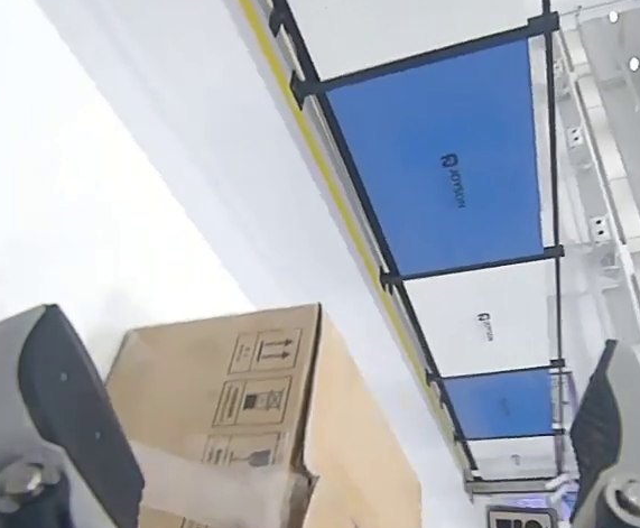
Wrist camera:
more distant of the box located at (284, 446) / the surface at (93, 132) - The surface at (93, 132).
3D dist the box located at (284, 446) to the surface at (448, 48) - 2.35 m.
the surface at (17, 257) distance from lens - 0.34 m.
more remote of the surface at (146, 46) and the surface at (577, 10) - The surface at (577, 10).
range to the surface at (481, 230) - 3.11 m.
